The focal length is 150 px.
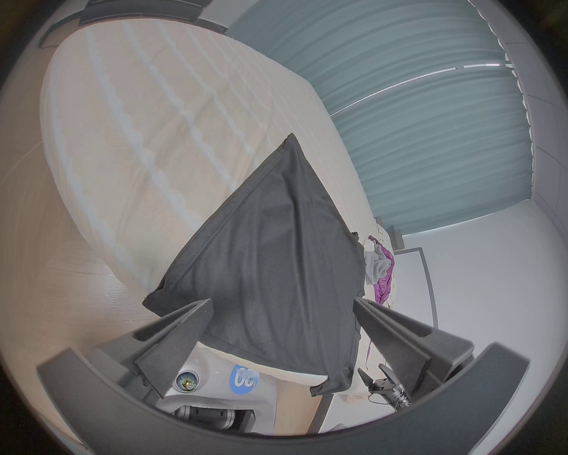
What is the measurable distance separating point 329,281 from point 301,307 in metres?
0.125

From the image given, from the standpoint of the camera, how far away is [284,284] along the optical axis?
0.227m

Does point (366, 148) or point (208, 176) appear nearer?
point (208, 176)

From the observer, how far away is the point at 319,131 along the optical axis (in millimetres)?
602

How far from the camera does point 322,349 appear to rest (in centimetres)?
26.5

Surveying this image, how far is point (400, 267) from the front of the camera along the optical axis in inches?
55.39

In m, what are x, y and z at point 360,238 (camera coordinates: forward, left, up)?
(0.700, -0.378, -0.055)

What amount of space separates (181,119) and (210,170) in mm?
81

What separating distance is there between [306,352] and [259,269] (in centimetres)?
18.4

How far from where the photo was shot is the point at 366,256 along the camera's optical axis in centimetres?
65.5

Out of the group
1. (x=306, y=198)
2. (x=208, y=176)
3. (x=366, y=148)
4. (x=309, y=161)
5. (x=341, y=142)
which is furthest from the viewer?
(x=366, y=148)

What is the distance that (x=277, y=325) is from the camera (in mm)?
198

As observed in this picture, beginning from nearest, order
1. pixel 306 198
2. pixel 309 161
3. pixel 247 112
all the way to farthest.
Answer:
pixel 247 112 < pixel 306 198 < pixel 309 161

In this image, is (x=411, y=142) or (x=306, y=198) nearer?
(x=306, y=198)

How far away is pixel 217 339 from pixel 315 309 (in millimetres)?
194

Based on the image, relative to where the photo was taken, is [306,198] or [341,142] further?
[341,142]

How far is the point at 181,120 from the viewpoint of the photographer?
14.6cm

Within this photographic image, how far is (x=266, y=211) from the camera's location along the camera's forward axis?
0.230 metres

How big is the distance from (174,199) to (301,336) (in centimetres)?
27.5

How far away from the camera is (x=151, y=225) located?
0.381 ft

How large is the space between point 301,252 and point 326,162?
421mm

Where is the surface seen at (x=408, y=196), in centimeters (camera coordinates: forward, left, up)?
(145.2, -145.2, 35.6)

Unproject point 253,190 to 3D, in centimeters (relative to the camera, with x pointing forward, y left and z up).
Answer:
(21.6, 4.3, 5.2)
